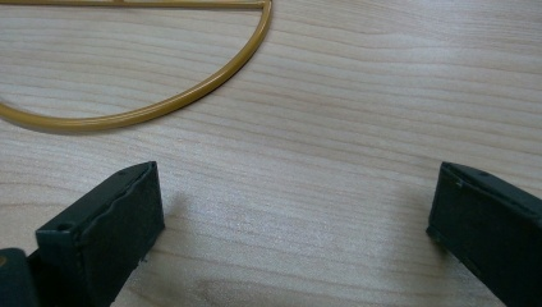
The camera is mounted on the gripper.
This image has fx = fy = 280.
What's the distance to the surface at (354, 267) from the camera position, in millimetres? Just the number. 101
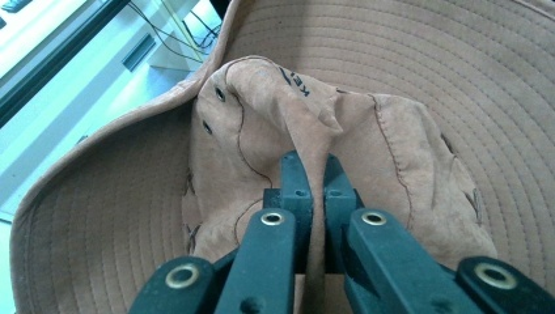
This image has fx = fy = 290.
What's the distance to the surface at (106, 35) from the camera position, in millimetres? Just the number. 1258
